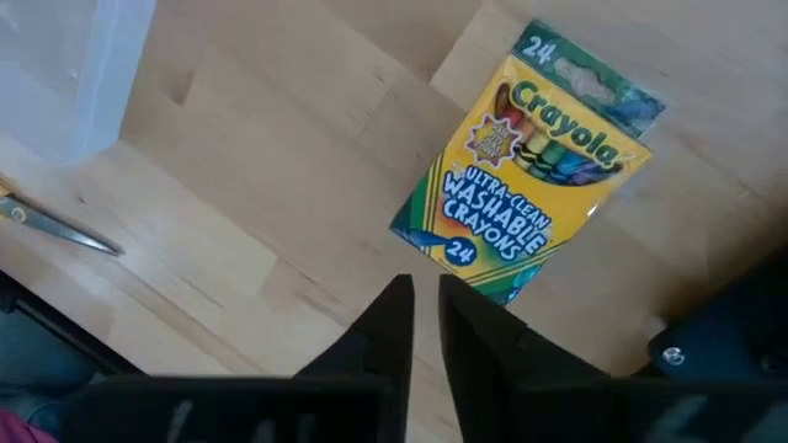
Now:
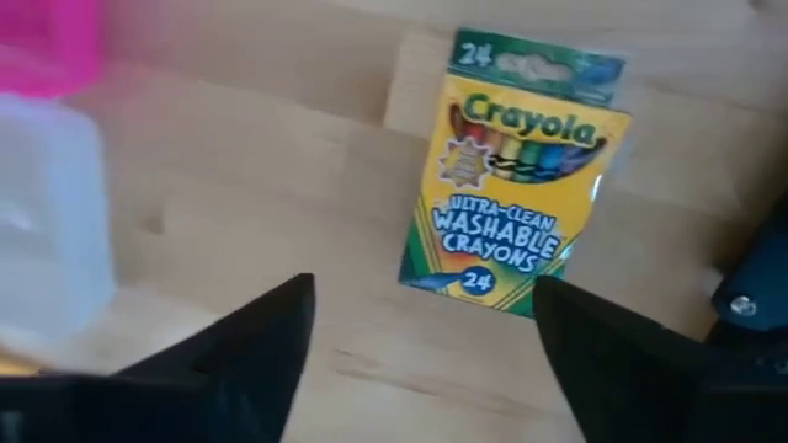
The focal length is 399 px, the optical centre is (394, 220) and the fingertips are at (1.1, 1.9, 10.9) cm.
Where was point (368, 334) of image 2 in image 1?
[338, 269]
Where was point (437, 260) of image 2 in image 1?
[432, 219]
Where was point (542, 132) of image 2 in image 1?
[571, 138]
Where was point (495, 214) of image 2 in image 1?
[500, 197]
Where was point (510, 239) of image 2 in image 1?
[504, 224]
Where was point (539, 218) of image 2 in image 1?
[537, 215]
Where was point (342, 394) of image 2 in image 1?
[291, 316]
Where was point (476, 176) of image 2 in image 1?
[498, 157]
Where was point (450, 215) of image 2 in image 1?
[460, 183]
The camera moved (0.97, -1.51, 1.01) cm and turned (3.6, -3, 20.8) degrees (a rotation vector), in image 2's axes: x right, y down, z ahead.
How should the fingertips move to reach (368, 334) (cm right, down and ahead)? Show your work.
Same point in image 1: (338, 269)
Lens distortion: small
With the camera's turn undone = (338, 269) rotated by (-3.6, 3, -20.8) degrees = (384, 307)
Shift in y = 307 − 334 = -27 px
Pixels from centre = 307 − 220 = 87 px
Depth = (focal length × move down − pixels from centre × move ahead) / shift = (399 × (-1.51) − 87 × 1.01) / (-27) = (-602.49 − 87.87) / (-27) = -690.36 / (-27) = 25.6 cm
Right of the camera = (x − centre x) × depth / focal length = (368 − 394) × 25.6 / 399 = -1.7 cm
Down from the camera = (y − centre y) × depth / focal length = (334 − 220) × 25.6 / 399 = 7.3 cm
Offset = (right, down, depth) − fingertips = (-1.7, 7.3, 25.6) − (1.1, 1.9, 10.9) = (-2.8, 5.4, 14.7) cm
Between the fingers? no
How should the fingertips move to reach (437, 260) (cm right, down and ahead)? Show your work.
Same point in image 1: (432, 219)
Lens distortion: small
With the camera's turn undone = (432, 219) rotated by (-3.6, 3, -20.8) degrees = (454, 226)
Shift in y = 226 − 260 = -34 px
Pixels from centre = 226 − 220 = 6 px
Depth = (focal length × move down − pixels from centre × move ahead) / shift = (399 × (-1.51) − 6 × 1.01) / (-34) = (-602.49 − 6.06) / (-34) = -608.55 / (-34) = 17.9 cm
Right of the camera = (x − centre x) × depth / focal length = (437 − 394) × 17.9 / 399 = 1.9 cm
Down from the camera = (y − centre y) × depth / focal length = (260 − 220) × 17.9 / 399 = 1.8 cm
Offset = (right, down, depth) − fingertips = (1.9, 1.8, 17.9) − (1.1, 1.9, 10.9) = (0.8, -0.1, 7.0) cm
Between the fingers? no
